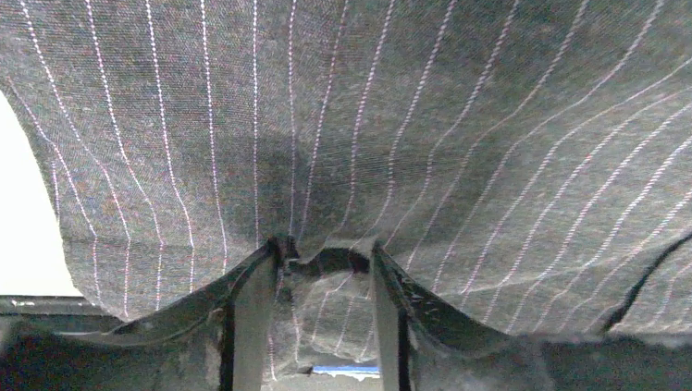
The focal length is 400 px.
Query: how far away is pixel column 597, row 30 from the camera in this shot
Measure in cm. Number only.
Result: 9.7
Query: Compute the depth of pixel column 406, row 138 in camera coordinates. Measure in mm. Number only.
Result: 117
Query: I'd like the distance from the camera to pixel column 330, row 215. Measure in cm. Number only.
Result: 13.5
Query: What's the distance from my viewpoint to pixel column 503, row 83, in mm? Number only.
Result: 106
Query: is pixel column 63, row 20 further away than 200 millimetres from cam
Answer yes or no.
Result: No.
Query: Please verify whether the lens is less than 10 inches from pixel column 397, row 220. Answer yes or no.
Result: Yes.
